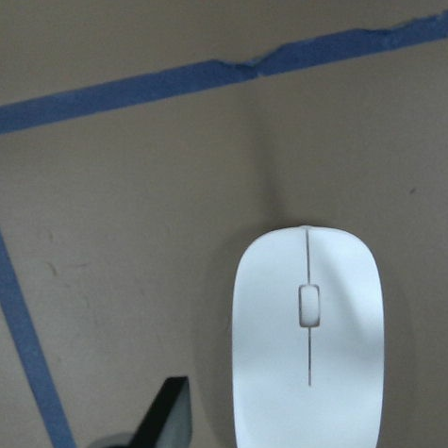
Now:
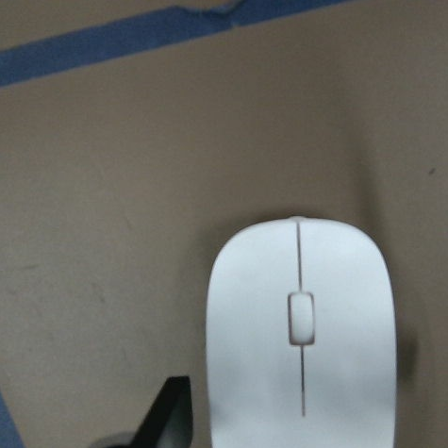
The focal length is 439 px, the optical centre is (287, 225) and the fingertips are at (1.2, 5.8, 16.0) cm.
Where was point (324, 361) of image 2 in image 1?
[327, 339]
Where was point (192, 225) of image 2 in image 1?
[220, 232]
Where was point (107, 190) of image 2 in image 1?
[152, 203]
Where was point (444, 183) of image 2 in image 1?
[422, 200]
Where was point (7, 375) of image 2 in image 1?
[57, 357]
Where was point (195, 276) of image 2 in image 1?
[221, 274]
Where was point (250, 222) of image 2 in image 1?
[268, 229]
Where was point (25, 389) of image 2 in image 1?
[72, 369]
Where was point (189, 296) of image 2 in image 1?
[214, 290]
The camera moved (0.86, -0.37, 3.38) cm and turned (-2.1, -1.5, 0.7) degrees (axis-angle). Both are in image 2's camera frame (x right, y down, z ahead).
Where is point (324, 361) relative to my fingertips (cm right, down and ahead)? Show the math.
Match in image 1: (327, 339)
Lens distortion: small
With the camera's turn undone = (327, 339) rotated by (2.1, 1.5, -0.7) degrees = (340, 322)
Shift in y = 322 - 361 = -39 px
Pixels from centre = 322 - 225 = 97 px
Depth = (focal length * move down - pixels from centre * move ahead) / shift = (439 * (-0.37) - 97 * 3.38) / (-39) = (-162.43 - 327.86) / (-39) = -490.29 / (-39) = 12.6 cm
Right of the camera = (x - centre x) * depth / focal length = (324 - 287) * 12.6 / 439 = 1.1 cm
Down from the camera = (y - centre y) * depth / focal length = (361 - 225) * 12.6 / 439 = 3.9 cm
Offset = (right, down, depth) - fingertips = (1.1, 3.9, 12.6) - (1.2, 5.8, 16.0) = (-0.1, -1.9, -3.4) cm
Between the fingers? no
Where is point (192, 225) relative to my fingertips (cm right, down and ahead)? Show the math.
Match in image 1: (220, 232)
Lens distortion: small
With the camera's turn undone = (220, 232) rotated by (2.1, 1.5, -0.7) degrees = (232, 217)
Shift in x = 232 - 192 = 40 px
Pixels from centre = 232 - 287 = -55 px
Depth = (focal length * move right - pixels from centre * move ahead) / shift = (439 * 0.86 - (-55) * 3.38) / 40 = (377.54 - (-185.9)) / 40 = 563.44 / 40 = 14.1 cm
Right of the camera = (x - centre x) * depth / focal length = (192 - 287) * 14.1 / 439 = -3.1 cm
Down from the camera = (y - centre y) * depth / focal length = (225 - 225) * 14.1 / 439 = 0.0 cm
Offset = (right, down, depth) - fingertips = (-3.1, 0.0, 14.1) - (1.2, 5.8, 16.0) = (-4.3, -5.8, -1.9) cm
Between the fingers? no
